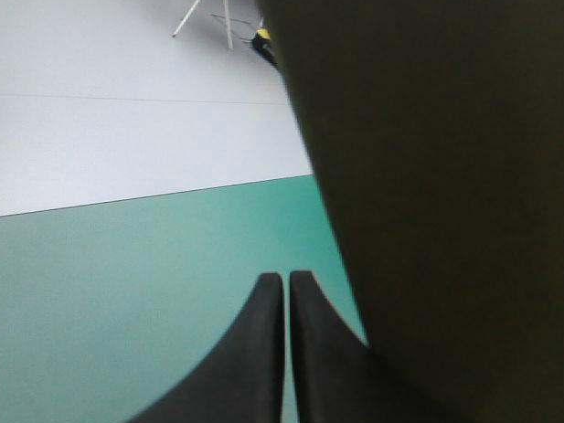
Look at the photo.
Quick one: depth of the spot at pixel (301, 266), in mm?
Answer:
702 millimetres
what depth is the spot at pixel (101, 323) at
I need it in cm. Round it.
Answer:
47 centimetres
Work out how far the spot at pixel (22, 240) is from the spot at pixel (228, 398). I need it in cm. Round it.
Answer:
52 centimetres
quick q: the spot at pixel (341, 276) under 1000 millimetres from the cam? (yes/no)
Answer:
yes
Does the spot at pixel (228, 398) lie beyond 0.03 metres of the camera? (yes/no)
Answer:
yes
